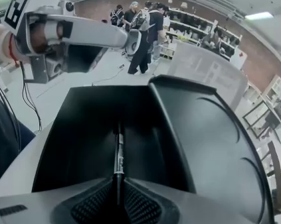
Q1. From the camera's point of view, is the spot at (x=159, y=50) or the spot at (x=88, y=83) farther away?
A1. the spot at (x=159, y=50)

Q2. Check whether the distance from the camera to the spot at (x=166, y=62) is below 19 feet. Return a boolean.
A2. true

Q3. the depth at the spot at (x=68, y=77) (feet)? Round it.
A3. 6 feet

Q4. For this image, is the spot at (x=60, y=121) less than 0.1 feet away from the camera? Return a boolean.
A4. false

